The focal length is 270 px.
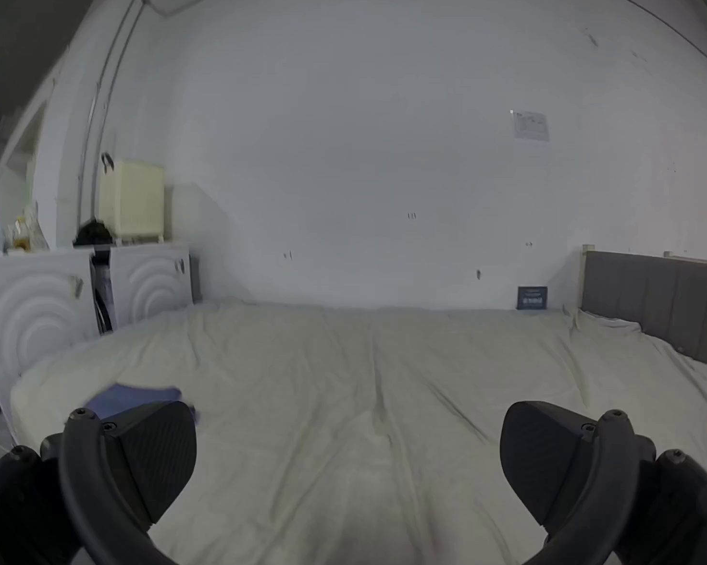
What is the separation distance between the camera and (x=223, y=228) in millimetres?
1466

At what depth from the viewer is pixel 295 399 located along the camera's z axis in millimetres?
525

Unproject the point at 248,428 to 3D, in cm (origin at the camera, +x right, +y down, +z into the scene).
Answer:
(-18.3, 26.2, 41.9)

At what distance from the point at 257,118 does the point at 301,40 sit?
1.944 feet

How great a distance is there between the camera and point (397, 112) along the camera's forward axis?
1.20 m

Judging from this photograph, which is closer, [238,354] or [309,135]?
[238,354]

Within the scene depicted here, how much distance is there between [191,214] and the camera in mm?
1498

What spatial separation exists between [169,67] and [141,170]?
1142 mm

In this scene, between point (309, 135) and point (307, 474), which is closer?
point (307, 474)

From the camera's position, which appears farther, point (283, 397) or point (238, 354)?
point (238, 354)

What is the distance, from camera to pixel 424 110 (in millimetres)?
1174

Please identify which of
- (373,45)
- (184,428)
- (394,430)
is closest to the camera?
(184,428)

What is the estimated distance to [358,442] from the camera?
1.326 feet

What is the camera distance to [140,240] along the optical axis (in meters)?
1.24

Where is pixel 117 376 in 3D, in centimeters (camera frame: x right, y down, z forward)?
(-59.4, 24.8, 49.6)

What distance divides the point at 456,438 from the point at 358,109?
143.5cm

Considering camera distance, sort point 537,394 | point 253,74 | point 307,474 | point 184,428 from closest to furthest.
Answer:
point 184,428, point 307,474, point 537,394, point 253,74

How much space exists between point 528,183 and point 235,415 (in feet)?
4.91

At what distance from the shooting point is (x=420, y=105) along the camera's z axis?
1.17m

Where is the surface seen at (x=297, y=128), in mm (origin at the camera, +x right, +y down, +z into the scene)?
(-297, -828, 1303)

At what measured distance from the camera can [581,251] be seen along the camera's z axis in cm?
111.9

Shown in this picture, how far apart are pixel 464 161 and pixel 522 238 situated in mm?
476

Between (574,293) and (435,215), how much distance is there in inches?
34.69
